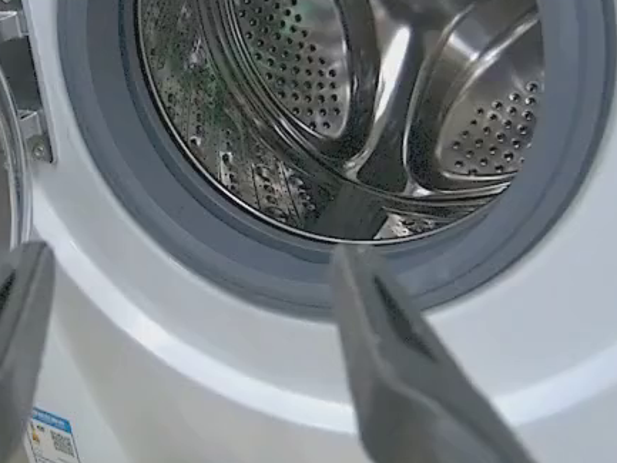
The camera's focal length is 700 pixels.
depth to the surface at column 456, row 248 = 42 centimeters
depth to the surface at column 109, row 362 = 56 centimeters
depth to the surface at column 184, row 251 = 50 centimeters
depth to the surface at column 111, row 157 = 49 centimeters
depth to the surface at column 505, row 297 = 42 centimeters
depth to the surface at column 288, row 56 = 81 centimeters
